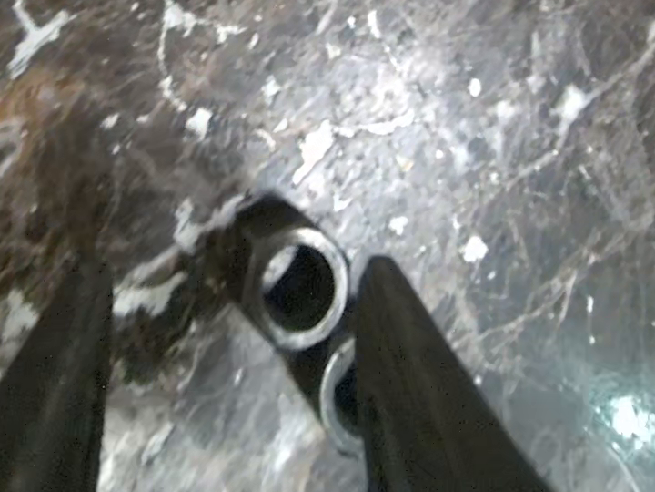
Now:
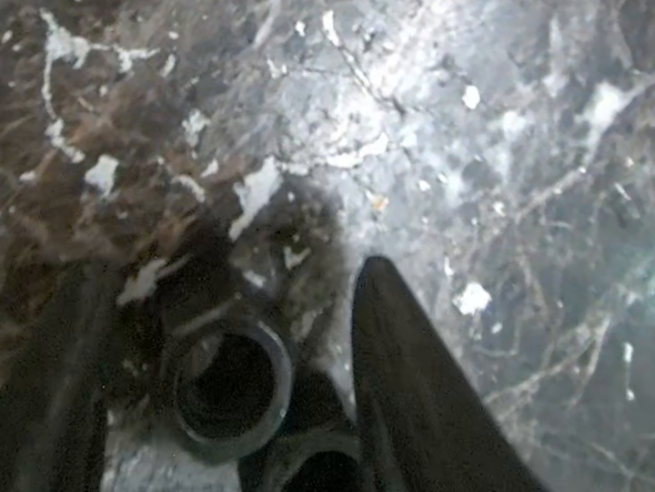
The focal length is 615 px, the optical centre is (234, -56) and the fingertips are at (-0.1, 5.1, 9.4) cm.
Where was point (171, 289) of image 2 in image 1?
[248, 220]
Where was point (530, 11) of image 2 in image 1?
[518, 25]
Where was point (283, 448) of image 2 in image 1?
[338, 344]
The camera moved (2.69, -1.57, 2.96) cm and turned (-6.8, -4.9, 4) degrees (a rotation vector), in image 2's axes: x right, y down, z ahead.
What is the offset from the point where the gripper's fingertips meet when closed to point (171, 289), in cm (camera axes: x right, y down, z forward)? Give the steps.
Match in image 1: (248, 220)
Lens distortion: small
Corrected for the turn = (248, 220) rotated by (6.8, 4.9, -4) degrees = (315, 135)
Disparity in y = 135 - 289 = -154 px
Pixels from centre = 135 - (-56) = 191 px
Depth = (focal length * move down - pixels from centre * move ahead) / disparity = (615 * (-1.57) - 191 * 2.96) / (-154) = (-965.55 - 565.36) / (-154) = -1530.91 / (-154) = 9.9 cm
Right of the camera: about -1.0 cm
Down from the camera: about 5.2 cm
Offset = (right, down, depth) - fingertips = (-1.0, 5.2, 9.9) - (-0.1, 5.1, 9.4) = (-0.9, 0.1, 0.5) cm
Would the fingertips close on that exact spot? yes
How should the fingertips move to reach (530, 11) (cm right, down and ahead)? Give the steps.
Match in image 1: (518, 25)
Lens distortion: small
Corrected for the turn = (518, 25) rotated by (6.8, 4.9, -4) degrees = (585, -69)
Disparity in y = -69 - 11 = -80 px
Pixels from centre = -69 - (-56) = -13 px
Depth = (focal length * move down - pixels from centre * move ahead) / disparity = (615 * (-1.57) - (-13) * 2.96) / (-80) = (-965.55 - (-38.48)) / (-80) = -927.07 / (-80) = 11.6 cm
Right of the camera = (x - centre x) * depth / focal length = (530 - 234) * 11.6 / 615 = 5.6 cm
Down from the camera = (y - centre y) * depth / focal length = (11 - (-56)) * 11.6 / 615 = 1.3 cm
Offset = (right, down, depth) - fingertips = (5.6, 1.3, 11.6) - (-0.1, 5.1, 9.4) = (5.7, -3.8, 2.2) cm
Would the fingertips close on that exact spot? no
